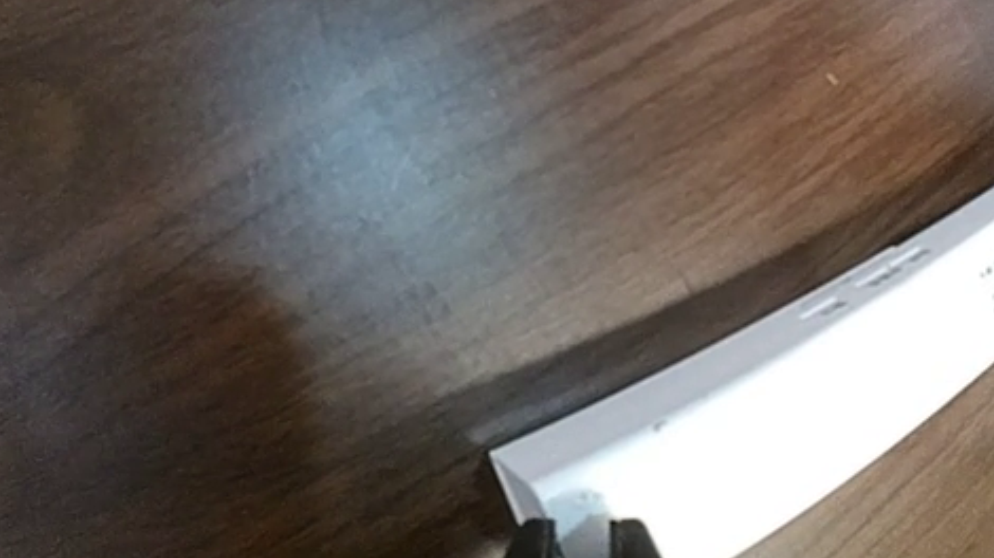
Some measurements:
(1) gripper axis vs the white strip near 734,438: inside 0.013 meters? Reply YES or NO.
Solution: NO.
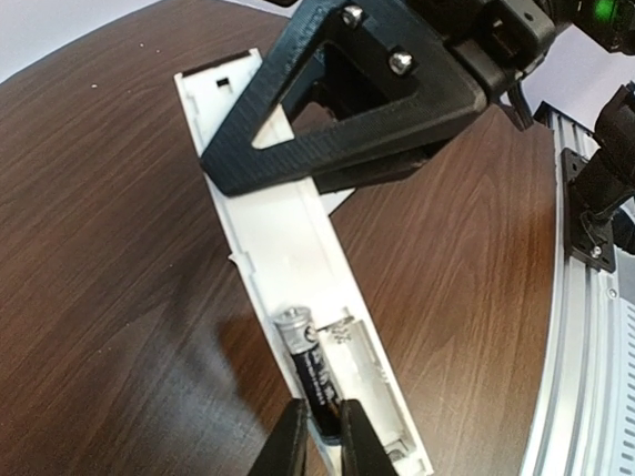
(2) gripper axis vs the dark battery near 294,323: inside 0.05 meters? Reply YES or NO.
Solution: YES.
